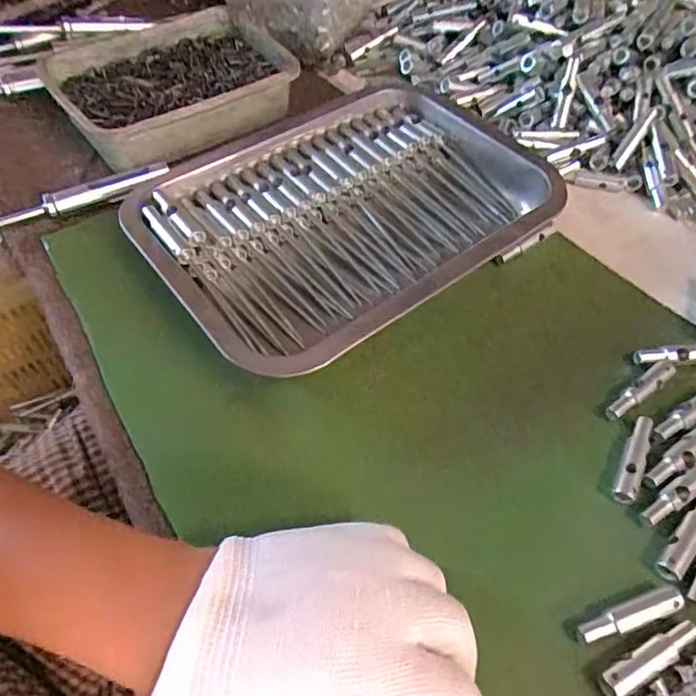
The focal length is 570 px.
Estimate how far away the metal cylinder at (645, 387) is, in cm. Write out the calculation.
Edges: (608, 418), (673, 362)
Real size ≈ 4.9 cm
Apparent size = √((673 - 608)² + (418 - 362)²) = 86 px
Depth = focal length × real size / apparent size = 570 × 4.9 / 86 = 32.5 cm
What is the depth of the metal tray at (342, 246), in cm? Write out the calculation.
Edges: (192, 320), (500, 131)
Real size ≈ 24.2 cm
Apparent size = √((500 - 192)² + (320 - 131)²) = 361 px
Depth = focal length × real size / apparent size = 570 × 24.2 / 361 = 38.2 cm
